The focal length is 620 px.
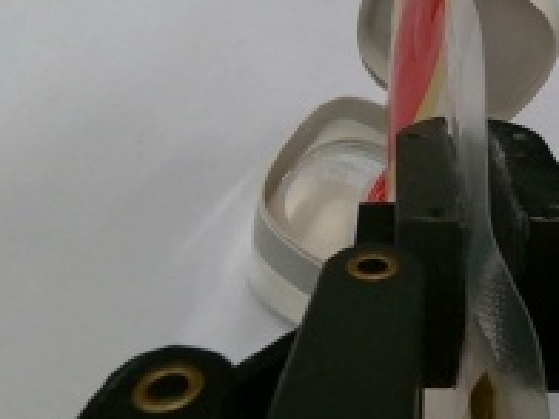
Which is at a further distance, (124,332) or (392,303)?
(124,332)

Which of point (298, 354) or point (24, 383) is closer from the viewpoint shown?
point (298, 354)

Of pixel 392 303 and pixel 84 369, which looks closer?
pixel 392 303

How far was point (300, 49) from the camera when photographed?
1.262 ft

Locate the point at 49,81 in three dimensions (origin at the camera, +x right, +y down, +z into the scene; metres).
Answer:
(-0.123, -0.071, 0.365)

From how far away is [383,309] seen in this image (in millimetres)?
68

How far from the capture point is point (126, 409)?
0.063 m

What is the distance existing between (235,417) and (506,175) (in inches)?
2.09

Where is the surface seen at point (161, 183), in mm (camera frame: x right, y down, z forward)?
(-60, -14, 346)

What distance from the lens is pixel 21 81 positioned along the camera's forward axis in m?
0.364

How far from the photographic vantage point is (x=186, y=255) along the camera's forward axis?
0.332 metres

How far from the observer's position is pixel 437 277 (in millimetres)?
82

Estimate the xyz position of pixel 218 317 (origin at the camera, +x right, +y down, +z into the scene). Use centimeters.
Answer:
(-2.8, 5.3, 32.1)

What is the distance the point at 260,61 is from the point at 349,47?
5.7 centimetres

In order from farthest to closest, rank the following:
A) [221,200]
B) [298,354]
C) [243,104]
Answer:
[243,104] > [221,200] > [298,354]

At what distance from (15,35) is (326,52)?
0.175 metres

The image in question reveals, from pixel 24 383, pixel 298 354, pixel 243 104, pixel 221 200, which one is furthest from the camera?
pixel 243 104

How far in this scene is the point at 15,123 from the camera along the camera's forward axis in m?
0.355

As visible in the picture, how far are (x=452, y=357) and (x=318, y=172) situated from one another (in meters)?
0.184

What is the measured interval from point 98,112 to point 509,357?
1.037 ft

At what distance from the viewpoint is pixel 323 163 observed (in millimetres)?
267

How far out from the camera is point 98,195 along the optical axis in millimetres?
342
